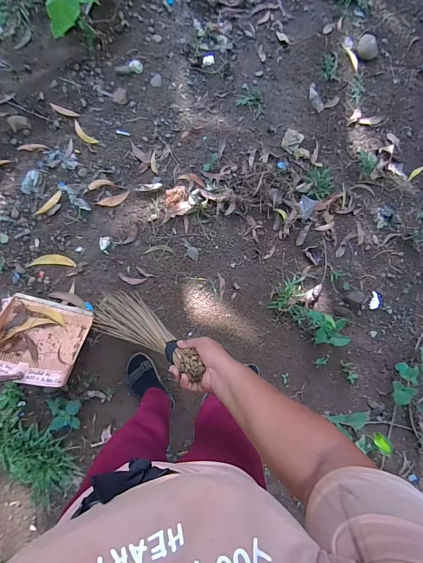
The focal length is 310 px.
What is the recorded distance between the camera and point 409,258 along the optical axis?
4.417 feet

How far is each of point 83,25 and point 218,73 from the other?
54.1 cm

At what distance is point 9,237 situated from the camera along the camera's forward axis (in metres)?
1.149

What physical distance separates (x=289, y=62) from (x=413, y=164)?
0.702 m

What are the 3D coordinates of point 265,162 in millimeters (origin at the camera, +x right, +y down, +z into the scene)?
(217, -479, 1232)

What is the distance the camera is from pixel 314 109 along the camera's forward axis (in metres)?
1.316

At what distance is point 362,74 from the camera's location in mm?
1367

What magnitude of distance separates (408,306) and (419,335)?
129mm

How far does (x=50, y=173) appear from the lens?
3.871 feet

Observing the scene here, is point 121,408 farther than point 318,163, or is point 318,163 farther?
point 318,163

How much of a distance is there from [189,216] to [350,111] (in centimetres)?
85.5

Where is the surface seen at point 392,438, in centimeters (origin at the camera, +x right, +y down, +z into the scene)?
(74.7, 65.1, 127.3)

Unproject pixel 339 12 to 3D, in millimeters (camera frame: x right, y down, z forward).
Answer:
(565, -1193, 1362)

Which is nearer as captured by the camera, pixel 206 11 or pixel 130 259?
pixel 130 259

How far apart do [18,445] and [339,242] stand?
1.398m

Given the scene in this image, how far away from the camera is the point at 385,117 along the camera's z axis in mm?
1378

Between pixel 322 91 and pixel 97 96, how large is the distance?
3.095 feet

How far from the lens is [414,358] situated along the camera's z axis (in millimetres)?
1308

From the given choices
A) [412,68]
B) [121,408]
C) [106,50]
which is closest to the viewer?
[121,408]

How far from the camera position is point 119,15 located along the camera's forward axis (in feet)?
4.060

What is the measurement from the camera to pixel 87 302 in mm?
1133

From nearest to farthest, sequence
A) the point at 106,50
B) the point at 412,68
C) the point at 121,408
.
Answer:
the point at 121,408 → the point at 106,50 → the point at 412,68

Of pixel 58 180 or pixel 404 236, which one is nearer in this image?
pixel 58 180
